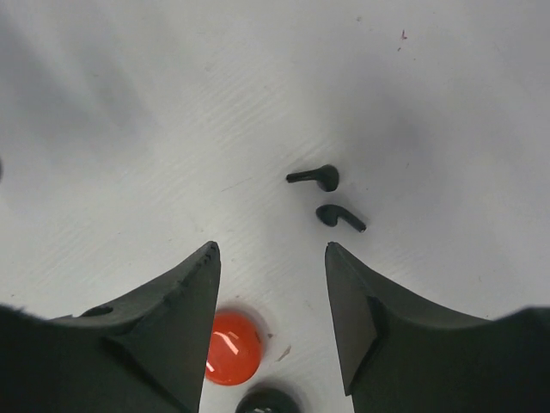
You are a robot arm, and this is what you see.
the black earbud at 327,176 sideways distance from gripper - Right: 3.2 centimetres
fingertip-to-red disc lateral offset - Left: 2.6 centimetres
forward gap from the jaw tips along the gripper's axis to the black earbud at 327,176 - 6.2 centimetres
lens-to-red disc distance - 22.0 centimetres
